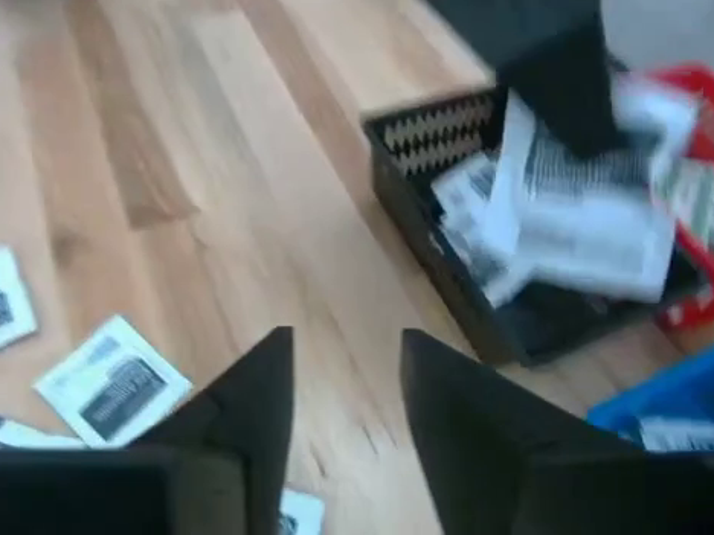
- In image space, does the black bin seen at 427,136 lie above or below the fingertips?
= above
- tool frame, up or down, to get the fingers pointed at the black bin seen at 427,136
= up
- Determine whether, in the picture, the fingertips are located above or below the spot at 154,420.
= above
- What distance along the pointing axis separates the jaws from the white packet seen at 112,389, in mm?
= 103
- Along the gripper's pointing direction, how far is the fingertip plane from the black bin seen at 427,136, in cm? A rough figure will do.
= 21
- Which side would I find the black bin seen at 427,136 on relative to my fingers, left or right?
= right
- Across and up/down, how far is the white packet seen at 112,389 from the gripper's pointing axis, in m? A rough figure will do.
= 0.10 to the left, 0.08 down
